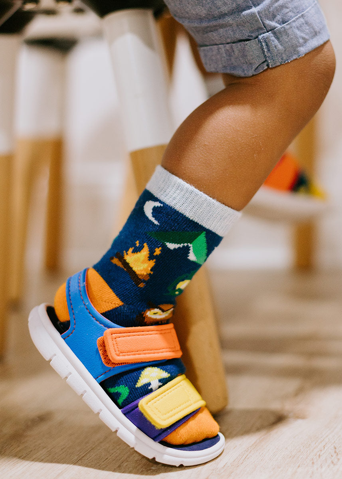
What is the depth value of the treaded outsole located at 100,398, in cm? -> 44.6 cm or so.
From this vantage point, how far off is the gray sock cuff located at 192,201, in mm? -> Approximately 442 mm.
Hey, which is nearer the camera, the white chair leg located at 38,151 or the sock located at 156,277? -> The sock is in front.
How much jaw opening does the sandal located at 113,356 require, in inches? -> Something like 3.1 in.
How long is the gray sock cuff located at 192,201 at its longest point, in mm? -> Estimated 62 mm.
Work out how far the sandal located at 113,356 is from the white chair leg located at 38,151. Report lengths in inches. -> They're about 20.5 in apart.
